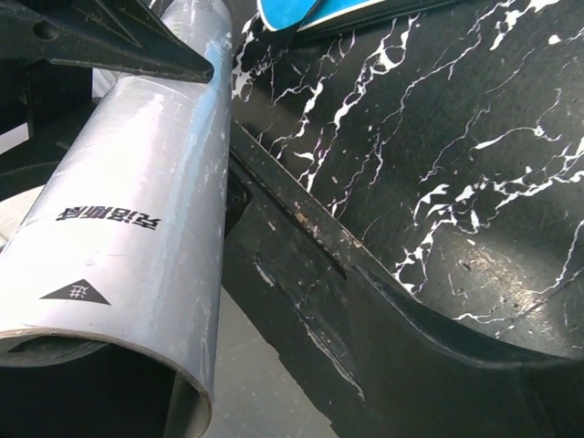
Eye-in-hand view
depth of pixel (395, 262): 13 inches
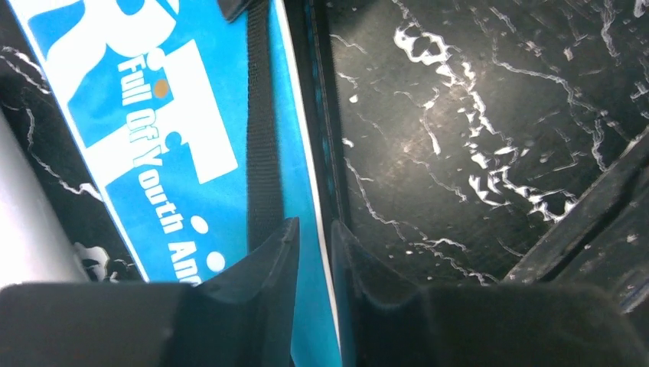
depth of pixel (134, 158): 10 inches
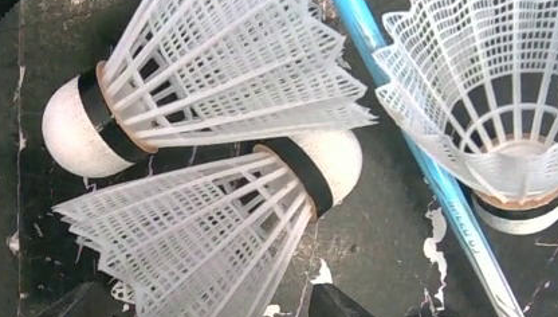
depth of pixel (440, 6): 6 inches
